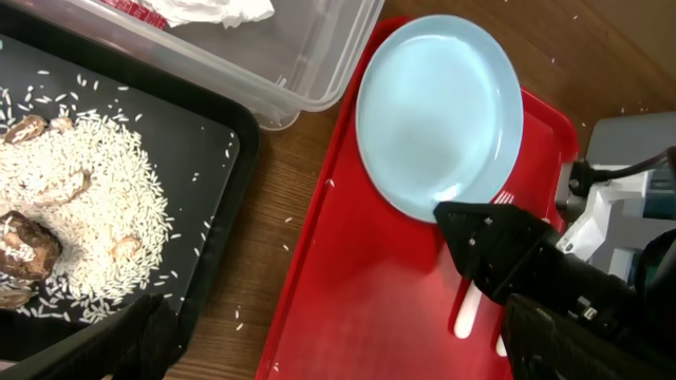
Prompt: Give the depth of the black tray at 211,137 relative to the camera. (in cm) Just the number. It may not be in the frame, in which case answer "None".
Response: 26.1

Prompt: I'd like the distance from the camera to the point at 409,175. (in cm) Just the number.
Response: 32.6

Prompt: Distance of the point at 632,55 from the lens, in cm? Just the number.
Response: 46.6

